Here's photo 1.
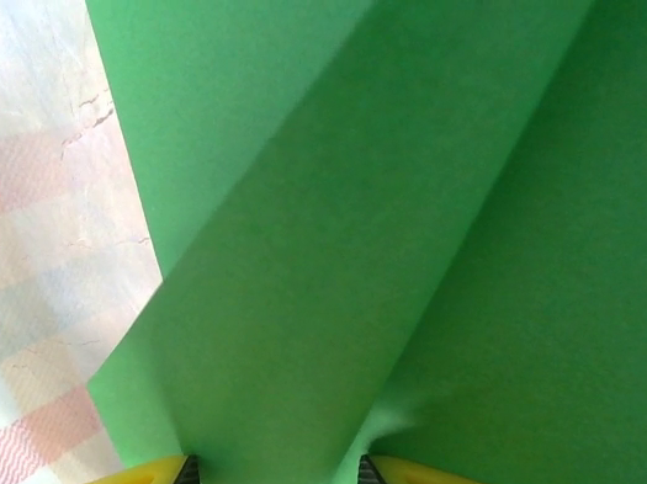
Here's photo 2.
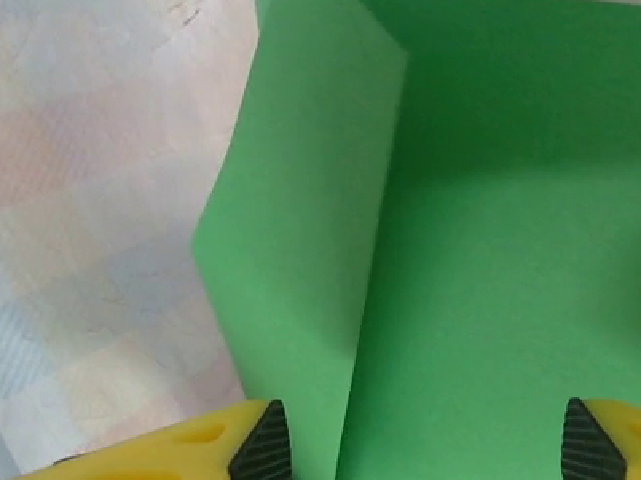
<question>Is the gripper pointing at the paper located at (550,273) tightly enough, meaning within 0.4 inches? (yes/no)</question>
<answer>no</answer>
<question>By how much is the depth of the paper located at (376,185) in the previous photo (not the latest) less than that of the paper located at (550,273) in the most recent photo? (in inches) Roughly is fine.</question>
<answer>2</answer>
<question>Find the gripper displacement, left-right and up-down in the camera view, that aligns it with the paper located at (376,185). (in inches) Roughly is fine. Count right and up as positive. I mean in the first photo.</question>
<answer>(0, 2)</answer>
